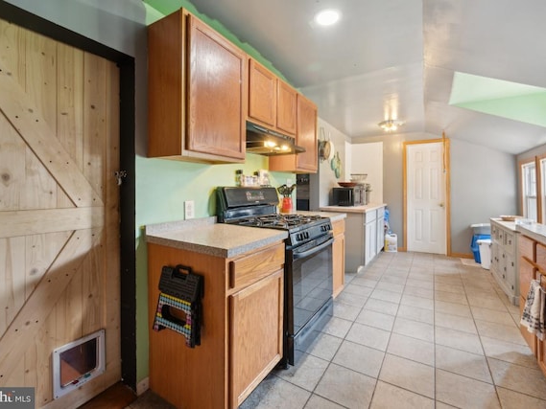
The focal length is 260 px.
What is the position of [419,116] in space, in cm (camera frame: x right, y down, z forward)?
(225, -135, 391)

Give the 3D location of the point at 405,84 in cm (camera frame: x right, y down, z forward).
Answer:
(145, -131, 278)

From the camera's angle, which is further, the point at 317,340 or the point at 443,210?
the point at 443,210

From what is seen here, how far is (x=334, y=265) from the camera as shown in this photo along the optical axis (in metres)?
2.52

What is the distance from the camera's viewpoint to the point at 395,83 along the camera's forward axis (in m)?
2.76

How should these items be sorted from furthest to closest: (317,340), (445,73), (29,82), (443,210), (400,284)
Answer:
(443,210)
(400,284)
(445,73)
(317,340)
(29,82)

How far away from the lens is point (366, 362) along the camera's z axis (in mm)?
1737

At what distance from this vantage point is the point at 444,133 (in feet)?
14.6

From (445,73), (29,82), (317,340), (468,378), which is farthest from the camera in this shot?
(445,73)

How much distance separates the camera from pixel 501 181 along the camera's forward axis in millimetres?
4170

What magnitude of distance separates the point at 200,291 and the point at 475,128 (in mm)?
4292

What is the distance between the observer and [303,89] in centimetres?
300

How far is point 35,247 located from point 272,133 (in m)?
1.61

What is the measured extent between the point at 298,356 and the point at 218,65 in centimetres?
199

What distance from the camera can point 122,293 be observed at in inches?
61.0

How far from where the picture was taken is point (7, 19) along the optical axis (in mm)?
1147

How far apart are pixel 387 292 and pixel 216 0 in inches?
123

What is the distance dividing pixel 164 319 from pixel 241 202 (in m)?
1.05

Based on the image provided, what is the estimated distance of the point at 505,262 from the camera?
115 inches

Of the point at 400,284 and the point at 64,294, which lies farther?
the point at 400,284

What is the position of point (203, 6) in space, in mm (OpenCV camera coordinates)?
(-452, -1302, 1689)

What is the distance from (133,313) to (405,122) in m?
4.52
